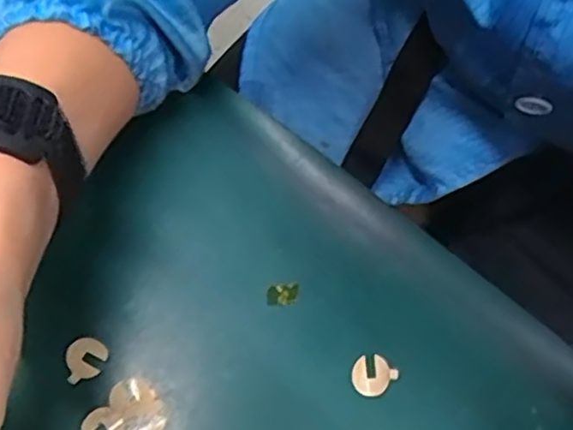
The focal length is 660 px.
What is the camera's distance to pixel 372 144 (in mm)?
531

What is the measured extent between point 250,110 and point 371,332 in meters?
0.128

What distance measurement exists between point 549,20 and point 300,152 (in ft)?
0.427

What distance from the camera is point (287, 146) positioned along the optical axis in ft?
1.101

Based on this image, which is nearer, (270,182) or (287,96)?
(270,182)

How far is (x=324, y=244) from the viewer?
319 millimetres

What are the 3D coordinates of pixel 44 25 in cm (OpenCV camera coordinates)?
(-9.8, -7.7, 26.5)

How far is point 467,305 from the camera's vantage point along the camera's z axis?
0.994 feet

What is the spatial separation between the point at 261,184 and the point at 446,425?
0.140 metres

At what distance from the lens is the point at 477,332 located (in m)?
0.298

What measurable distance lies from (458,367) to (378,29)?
304 millimetres

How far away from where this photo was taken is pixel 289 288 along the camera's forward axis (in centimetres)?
30.7

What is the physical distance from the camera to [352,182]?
0.331 m

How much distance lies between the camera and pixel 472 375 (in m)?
0.291

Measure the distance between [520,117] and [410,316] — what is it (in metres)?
0.162

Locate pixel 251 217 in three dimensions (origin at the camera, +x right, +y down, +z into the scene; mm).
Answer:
(-17, 1, 322)

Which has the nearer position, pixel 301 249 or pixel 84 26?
pixel 84 26

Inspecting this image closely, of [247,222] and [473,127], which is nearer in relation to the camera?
[247,222]

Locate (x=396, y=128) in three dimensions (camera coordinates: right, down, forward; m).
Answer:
(0.086, -0.068, 0.515)

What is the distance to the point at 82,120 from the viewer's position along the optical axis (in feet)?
0.866

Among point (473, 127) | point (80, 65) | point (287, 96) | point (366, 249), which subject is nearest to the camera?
point (80, 65)

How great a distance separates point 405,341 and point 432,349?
0.040 ft

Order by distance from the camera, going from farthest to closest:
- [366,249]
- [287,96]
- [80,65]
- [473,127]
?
[287,96], [473,127], [366,249], [80,65]
